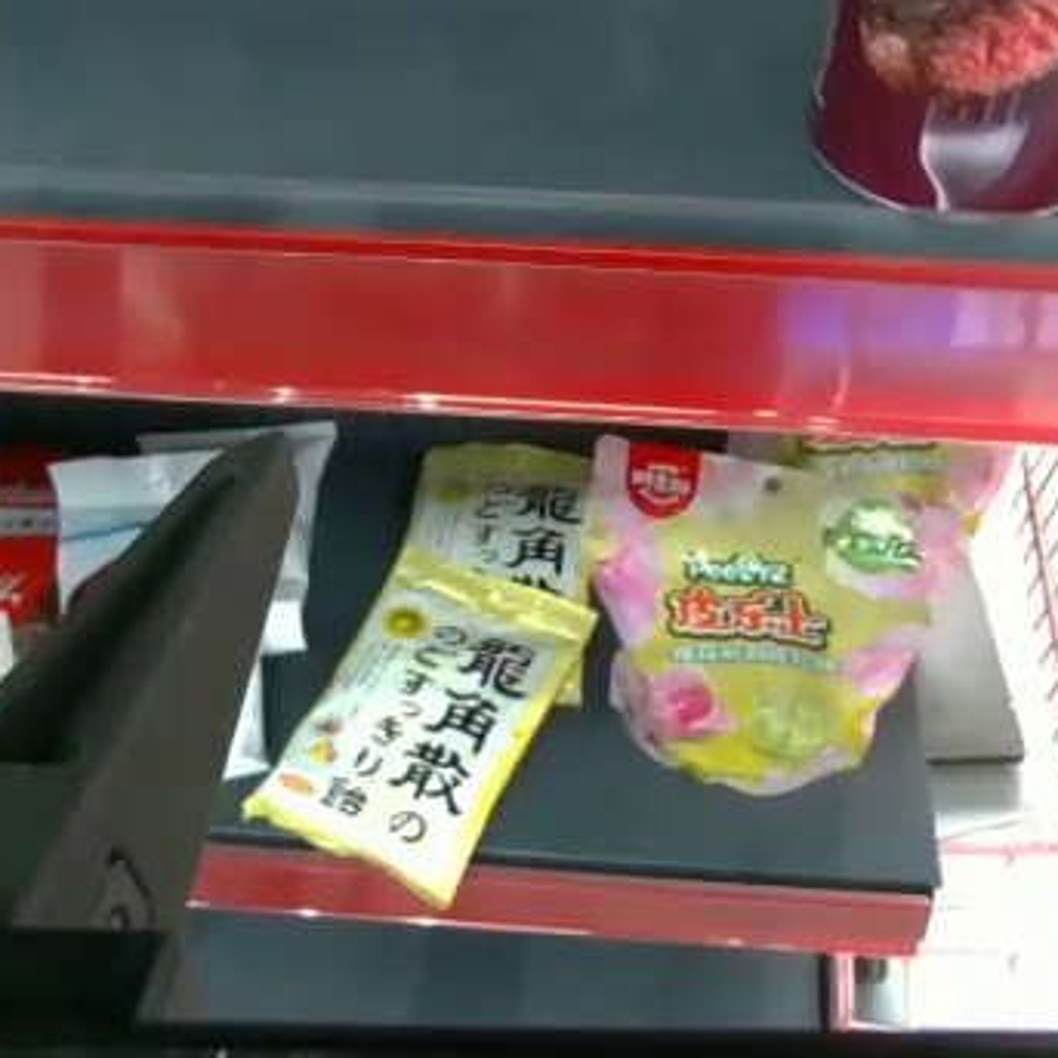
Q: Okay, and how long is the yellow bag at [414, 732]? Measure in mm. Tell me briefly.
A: Maybe 184 millimetres.
